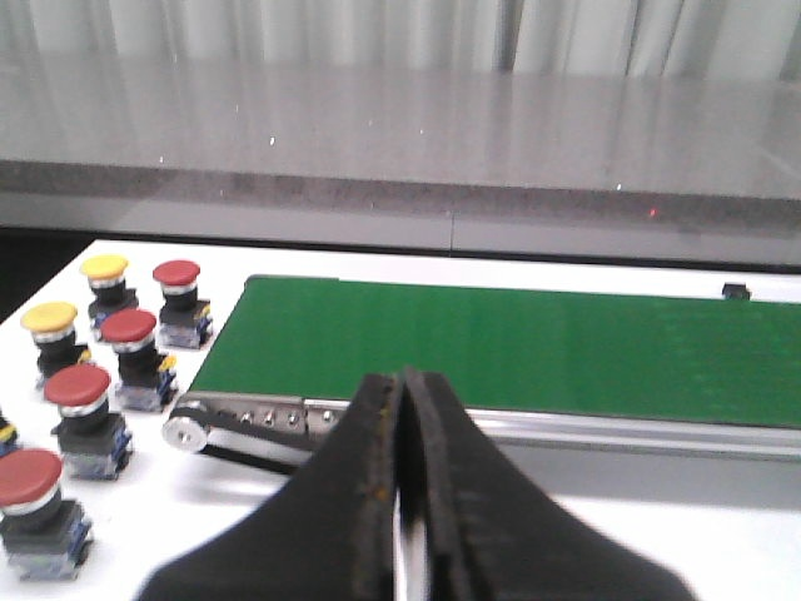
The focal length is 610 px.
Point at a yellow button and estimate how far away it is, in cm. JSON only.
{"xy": [48, 316], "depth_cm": 44.7}
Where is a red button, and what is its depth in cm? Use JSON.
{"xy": [29, 470], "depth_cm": 32.5}
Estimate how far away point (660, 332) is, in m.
0.456
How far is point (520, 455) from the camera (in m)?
0.440
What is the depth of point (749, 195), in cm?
63.4
